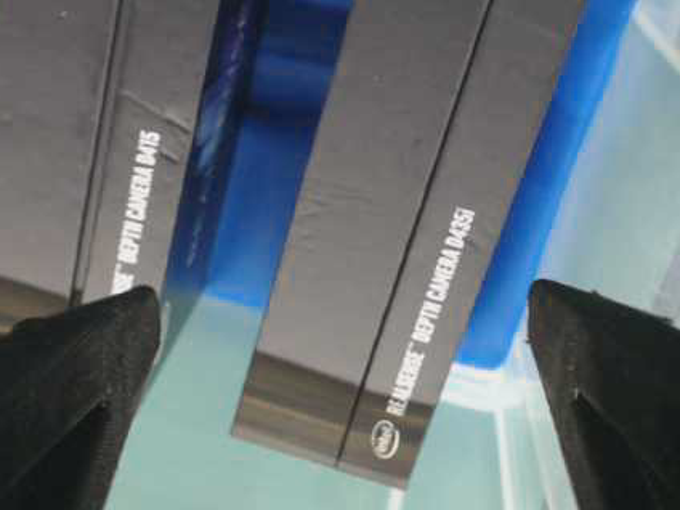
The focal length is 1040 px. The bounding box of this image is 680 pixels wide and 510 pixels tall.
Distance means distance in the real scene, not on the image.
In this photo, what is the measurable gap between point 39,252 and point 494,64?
128 millimetres

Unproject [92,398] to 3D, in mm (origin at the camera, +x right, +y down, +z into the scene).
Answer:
(-32, 18, 134)

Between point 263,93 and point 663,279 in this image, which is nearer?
point 663,279

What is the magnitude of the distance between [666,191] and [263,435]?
12.4 centimetres

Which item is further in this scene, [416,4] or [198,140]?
[198,140]

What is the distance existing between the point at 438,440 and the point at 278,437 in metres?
0.075

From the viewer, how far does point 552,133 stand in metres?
0.332

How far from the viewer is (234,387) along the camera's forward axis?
1.082ft

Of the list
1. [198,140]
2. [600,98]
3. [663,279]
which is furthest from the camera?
[600,98]

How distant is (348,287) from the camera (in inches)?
10.62

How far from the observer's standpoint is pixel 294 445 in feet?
0.942

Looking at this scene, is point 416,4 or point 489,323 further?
point 489,323

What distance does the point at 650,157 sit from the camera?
0.902ft

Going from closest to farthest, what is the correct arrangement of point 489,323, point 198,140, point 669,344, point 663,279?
point 669,344, point 663,279, point 198,140, point 489,323

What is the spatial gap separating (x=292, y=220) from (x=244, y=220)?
0.331 feet

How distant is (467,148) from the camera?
254mm

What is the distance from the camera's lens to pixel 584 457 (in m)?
0.136

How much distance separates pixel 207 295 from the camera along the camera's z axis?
0.372 metres

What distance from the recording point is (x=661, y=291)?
239 mm

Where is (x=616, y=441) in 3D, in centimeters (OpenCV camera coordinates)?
(3.5, 2.3, 13.0)

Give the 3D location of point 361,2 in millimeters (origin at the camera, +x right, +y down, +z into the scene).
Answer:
(5, -59, 246)

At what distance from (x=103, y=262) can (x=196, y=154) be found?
3.8 cm

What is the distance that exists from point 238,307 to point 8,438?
0.264 metres
